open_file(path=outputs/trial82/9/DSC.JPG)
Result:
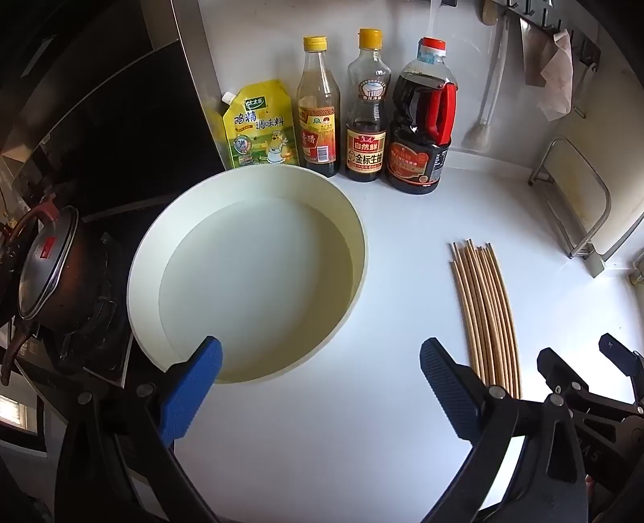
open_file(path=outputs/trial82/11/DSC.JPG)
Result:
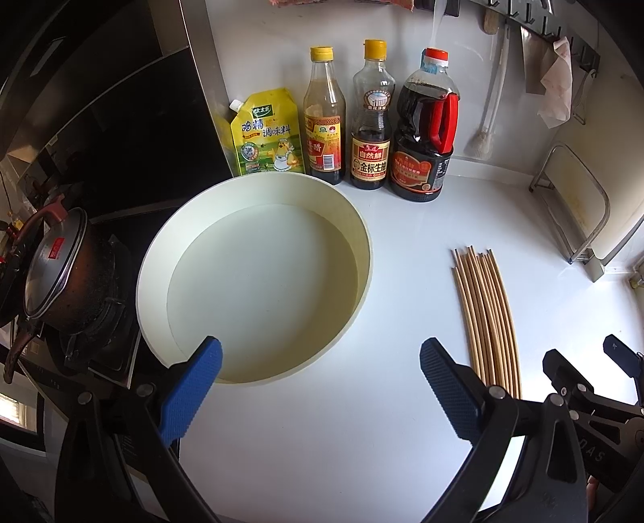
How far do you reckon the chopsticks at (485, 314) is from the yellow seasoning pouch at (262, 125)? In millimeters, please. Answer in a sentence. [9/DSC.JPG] The distance separating the chopsticks at (485, 314) and the yellow seasoning pouch at (262, 125) is roughly 456 millimetres.
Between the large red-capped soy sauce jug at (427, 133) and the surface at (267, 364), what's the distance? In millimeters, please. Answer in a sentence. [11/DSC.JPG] The large red-capped soy sauce jug at (427, 133) and the surface at (267, 364) sit about 378 millimetres from each other.
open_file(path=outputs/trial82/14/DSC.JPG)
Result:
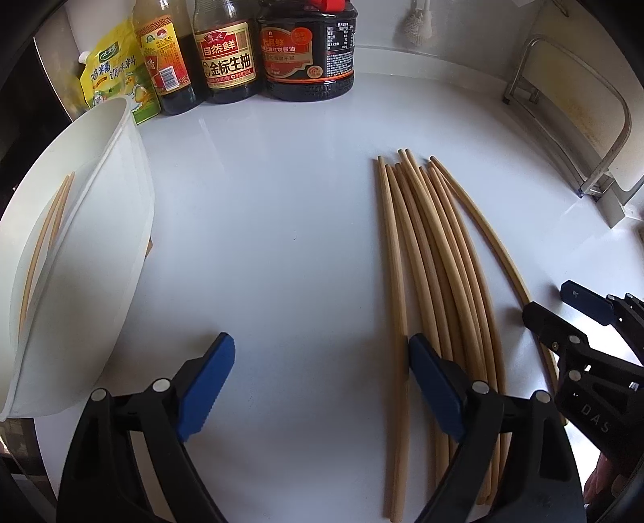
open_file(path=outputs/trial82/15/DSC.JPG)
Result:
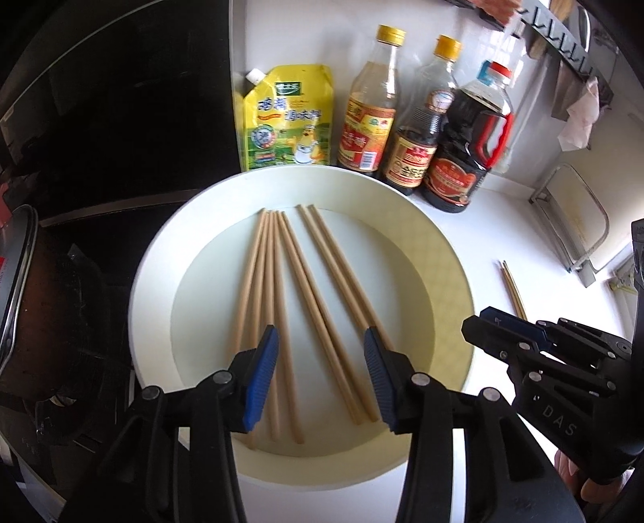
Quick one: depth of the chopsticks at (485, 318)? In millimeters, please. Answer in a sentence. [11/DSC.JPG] Along the camera's viewing axis, the chopsticks at (485, 318) is 268 millimetres out.
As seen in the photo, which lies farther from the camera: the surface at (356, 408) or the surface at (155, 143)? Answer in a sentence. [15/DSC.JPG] As for the surface at (356, 408) and the surface at (155, 143), the farther away is the surface at (155, 143).
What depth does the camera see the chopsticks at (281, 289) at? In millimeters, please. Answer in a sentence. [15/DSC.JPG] In camera coordinates, the chopsticks at (281, 289) has a depth of 230 millimetres.
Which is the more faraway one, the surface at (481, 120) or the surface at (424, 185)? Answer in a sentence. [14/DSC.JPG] Ranking the surface at (481, 120) and the surface at (424, 185) by depth, the farther comes out as the surface at (481, 120).
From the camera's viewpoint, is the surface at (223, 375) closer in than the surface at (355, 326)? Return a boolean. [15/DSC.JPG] true
